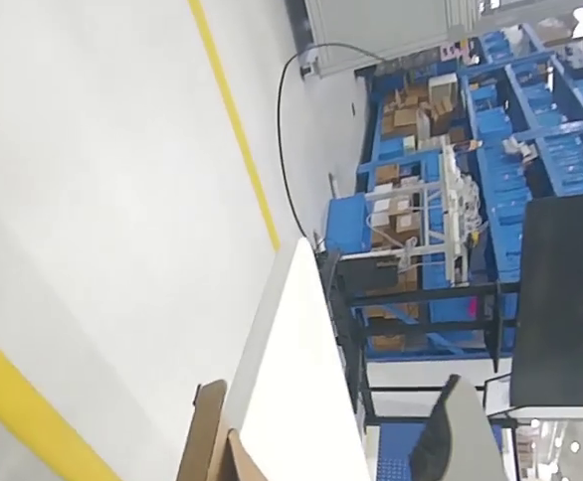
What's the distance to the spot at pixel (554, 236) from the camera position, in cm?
240.8
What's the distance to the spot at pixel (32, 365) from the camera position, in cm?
82.0
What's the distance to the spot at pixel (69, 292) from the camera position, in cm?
95.7
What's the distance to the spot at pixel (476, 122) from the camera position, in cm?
491.5
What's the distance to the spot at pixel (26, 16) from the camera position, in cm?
98.9
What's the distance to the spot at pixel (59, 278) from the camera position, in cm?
93.7
